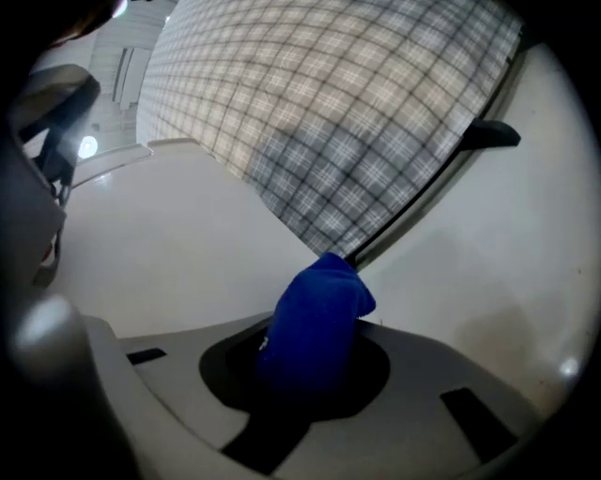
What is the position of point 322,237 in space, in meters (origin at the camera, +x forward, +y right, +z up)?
(0.361, 0.053, 0.008)

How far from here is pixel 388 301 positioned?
208mm

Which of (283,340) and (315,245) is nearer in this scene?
(283,340)

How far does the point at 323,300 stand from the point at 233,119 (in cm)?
47.9

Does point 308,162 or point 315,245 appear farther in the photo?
point 315,245

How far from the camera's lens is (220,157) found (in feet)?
1.207

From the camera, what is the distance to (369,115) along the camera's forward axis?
0.206 meters

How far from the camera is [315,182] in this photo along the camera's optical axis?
312 mm

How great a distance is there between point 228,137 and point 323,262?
447 millimetres

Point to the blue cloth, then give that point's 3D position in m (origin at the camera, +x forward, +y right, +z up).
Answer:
(318, 304), at (0.075, 0.009, -0.036)

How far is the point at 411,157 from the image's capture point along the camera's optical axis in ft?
0.678

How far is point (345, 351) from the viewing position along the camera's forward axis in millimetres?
62

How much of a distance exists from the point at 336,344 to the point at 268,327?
0.134 ft

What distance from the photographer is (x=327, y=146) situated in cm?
26.7

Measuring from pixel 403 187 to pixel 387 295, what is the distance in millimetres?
210

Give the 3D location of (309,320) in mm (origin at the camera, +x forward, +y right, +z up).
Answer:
(69, 4, -42)

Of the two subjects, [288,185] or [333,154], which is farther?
[288,185]

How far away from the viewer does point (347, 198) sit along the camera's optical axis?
11.79 inches
